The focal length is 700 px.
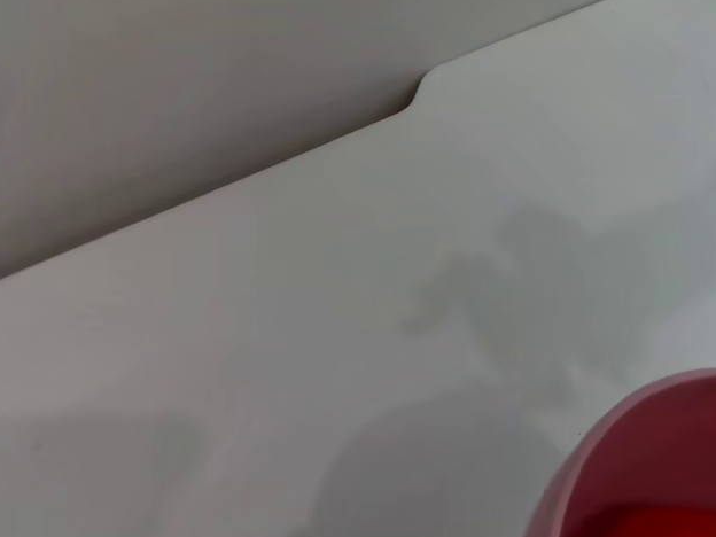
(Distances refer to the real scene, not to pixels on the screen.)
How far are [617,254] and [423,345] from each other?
0.155m

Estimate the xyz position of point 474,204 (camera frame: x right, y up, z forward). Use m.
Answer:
(0.074, 0.040, 0.444)

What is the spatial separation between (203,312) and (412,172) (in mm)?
170

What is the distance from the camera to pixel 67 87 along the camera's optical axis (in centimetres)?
31.8

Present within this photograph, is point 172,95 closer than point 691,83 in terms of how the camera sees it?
Yes

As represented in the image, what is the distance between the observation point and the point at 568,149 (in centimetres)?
49.6

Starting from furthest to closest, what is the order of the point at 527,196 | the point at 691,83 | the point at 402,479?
the point at 691,83 → the point at 527,196 → the point at 402,479

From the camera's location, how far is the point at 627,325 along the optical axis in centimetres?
40.9

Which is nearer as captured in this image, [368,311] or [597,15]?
[368,311]

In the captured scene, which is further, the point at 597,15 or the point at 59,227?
the point at 597,15

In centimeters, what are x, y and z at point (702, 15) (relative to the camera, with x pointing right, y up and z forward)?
(31.9, 23.5, 65.7)

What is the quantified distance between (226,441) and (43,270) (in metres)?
0.132

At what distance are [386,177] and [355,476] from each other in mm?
198

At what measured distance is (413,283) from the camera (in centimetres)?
39.5

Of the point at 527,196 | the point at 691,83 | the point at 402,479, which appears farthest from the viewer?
the point at 691,83

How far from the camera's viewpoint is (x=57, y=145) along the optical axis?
0.339 meters

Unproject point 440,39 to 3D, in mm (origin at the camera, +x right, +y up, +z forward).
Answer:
(58, 163, 501)

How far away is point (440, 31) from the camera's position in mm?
492

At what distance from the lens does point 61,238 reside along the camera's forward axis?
0.390 metres

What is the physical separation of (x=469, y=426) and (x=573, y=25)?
39.7 cm

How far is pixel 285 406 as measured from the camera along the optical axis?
0.334 metres

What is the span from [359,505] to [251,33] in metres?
0.243

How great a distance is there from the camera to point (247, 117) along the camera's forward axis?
1.375ft
